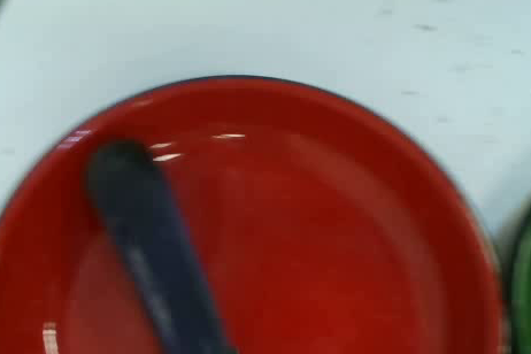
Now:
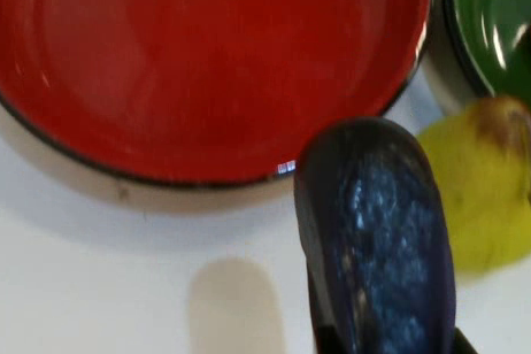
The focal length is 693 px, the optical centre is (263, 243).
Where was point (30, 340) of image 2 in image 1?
out of view
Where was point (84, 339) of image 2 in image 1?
out of view
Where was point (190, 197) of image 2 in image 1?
out of view
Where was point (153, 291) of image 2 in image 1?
out of view
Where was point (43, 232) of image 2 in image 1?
out of view
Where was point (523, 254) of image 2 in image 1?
out of view
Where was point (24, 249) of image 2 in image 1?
out of view
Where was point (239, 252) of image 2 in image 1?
out of view
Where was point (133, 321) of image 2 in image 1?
out of view
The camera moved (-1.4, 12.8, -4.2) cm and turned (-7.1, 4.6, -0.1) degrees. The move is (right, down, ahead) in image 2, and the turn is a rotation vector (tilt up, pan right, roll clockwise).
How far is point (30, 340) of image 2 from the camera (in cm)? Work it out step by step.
Same point in image 1: out of view, so can't triangulate
Depth ≈ 34.0 cm
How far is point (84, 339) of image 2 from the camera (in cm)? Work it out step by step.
Same point in image 1: out of view, so can't triangulate
Depth ≈ 34.1 cm
